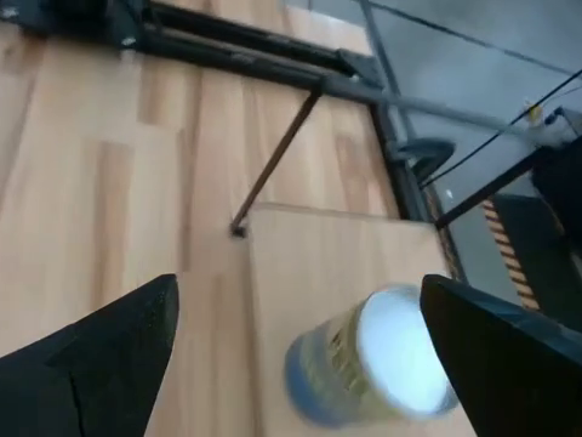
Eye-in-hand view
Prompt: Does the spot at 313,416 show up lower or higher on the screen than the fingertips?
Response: Lower

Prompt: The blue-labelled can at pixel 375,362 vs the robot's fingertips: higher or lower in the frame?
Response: Lower

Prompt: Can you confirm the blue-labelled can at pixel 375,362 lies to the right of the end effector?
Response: Yes

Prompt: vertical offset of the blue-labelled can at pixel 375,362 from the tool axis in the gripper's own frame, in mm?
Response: Down: 74 millimetres

